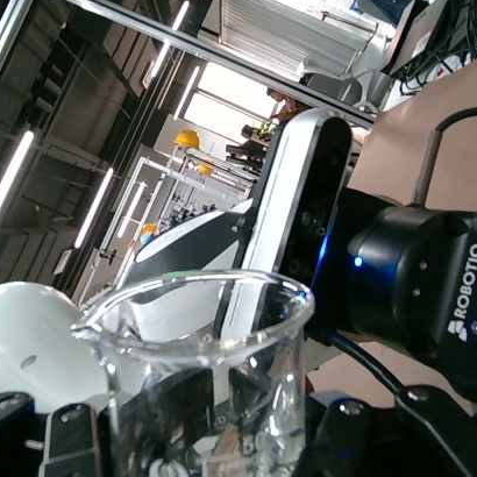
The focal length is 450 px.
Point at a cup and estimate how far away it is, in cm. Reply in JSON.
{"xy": [197, 349], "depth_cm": 9.2}
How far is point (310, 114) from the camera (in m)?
0.192
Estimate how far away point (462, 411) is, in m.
0.096
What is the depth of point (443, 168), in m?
0.810
